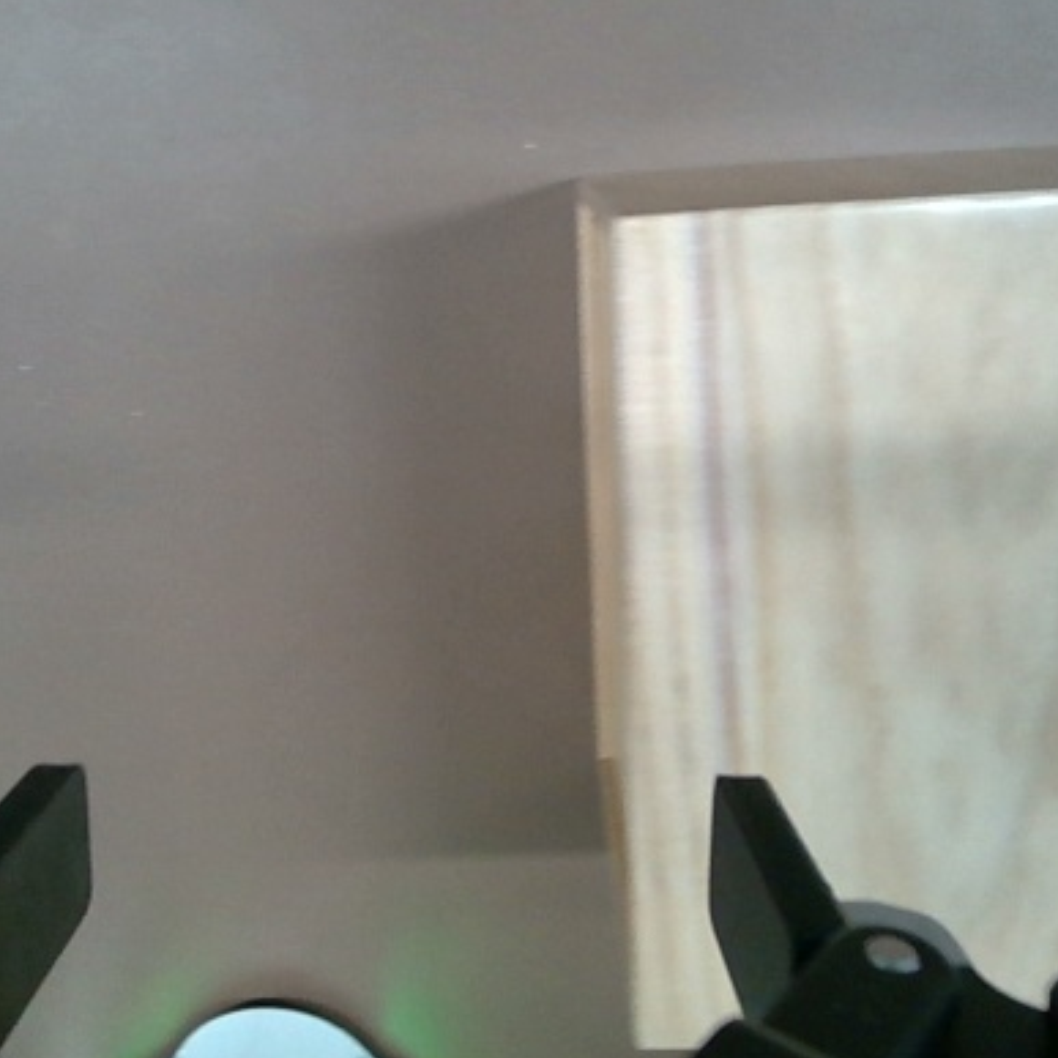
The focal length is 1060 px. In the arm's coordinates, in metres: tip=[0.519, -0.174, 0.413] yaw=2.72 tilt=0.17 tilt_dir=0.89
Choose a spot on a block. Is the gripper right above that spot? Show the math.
Block: at (960, 436)
Where the gripper would land: (483, 353)
Offset right in the picture ≈ 0.169 m
Offset up in the picture ≈ 0.008 m, ignoring height (the point only appears below the landing spot because of the viewpoint)
Picture right, in the arm's axes = (cos(yaw), sin(yaw)) = (cos(2.72), sin(2.72)) = (-0.912, 0.409)
Picture up, in the arm's axes = (-sin(yaw), cos(yaw)) = (-0.409, -0.912)
Move = offset right * picture right + offset up * picture up = 0.169 * (-0.912, 0.409) + 0.008 * (-0.409, -0.912) = (-0.157, 0.062) m
New position = tip + move = (0.519, -0.174) + (-0.157, 0.062) = (0.362, -0.112) m
Length of the move = sqrt((-0.157)^2 + 0.062^2) = 0.169 m
Lined up (within 0.02 m)? 0.169 >= 0.02, so no
